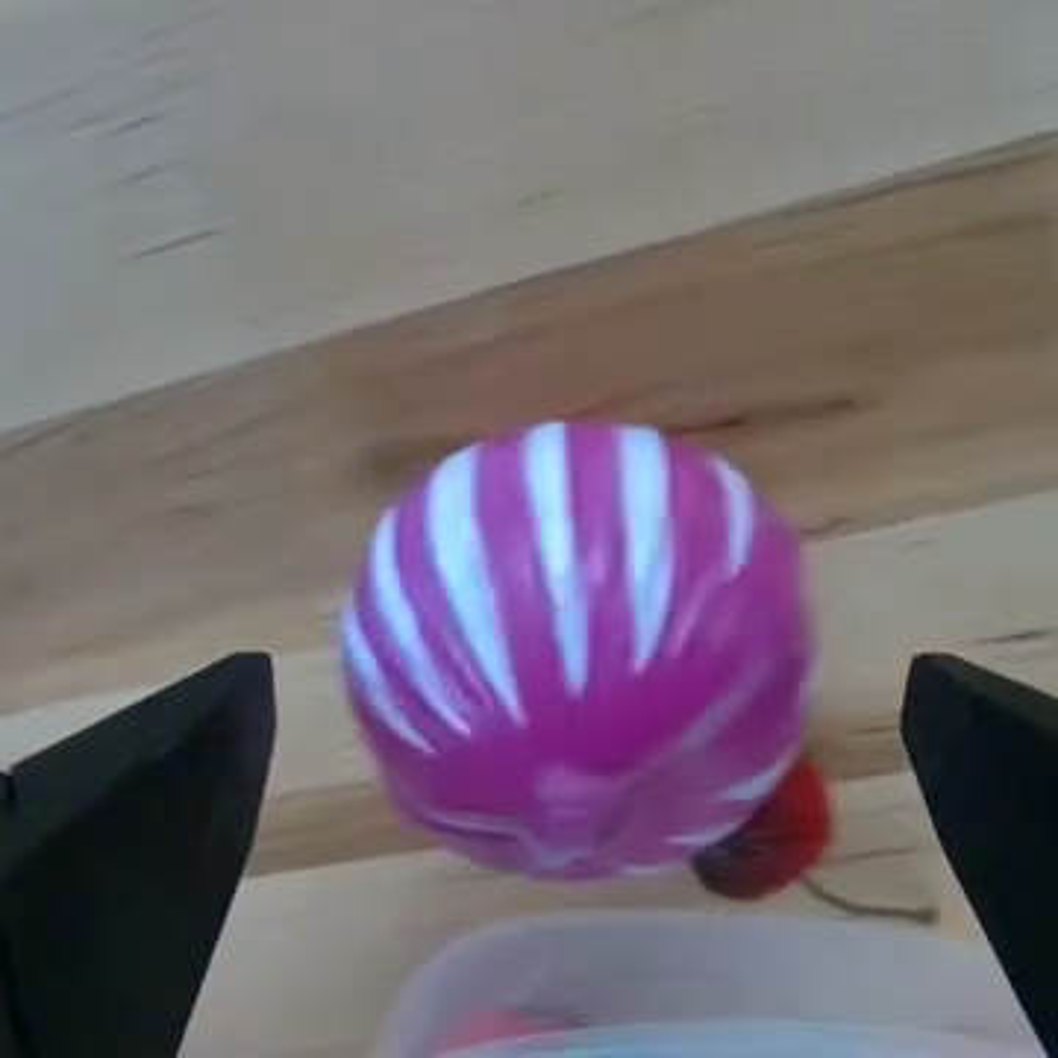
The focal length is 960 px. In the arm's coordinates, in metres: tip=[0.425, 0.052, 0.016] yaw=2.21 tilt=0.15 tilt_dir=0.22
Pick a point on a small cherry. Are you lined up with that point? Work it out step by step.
Small cherry: pixel (771, 839)
Spot straight below the gripper: (612, 703)
Error right in the image ≈ 0.023 m
Error up in the image ≈ -0.030 m
Image right, in the arm's axes = (cos(yaw), sin(yaw)) = (cos(2.21), sin(2.21)) = (-0.597, 0.803)
Image up, in the arm's axes = (-sin(yaw), cos(yaw)) = (-0.803, -0.597)
Move = error right * image right + error up * image up = 0.023 * (-0.597, 0.803) + (-0.030) * (-0.803, -0.597) = (0.010, 0.036) m
New position = tip + move = (0.425, 0.052) + (0.010, 0.036) = (0.435, 0.088) m
Length of the move = sqrt(0.010^2 + 0.036^2) = 0.037 m
Lined up (within 0.02 m)? 0.037 >= 0.02, so no
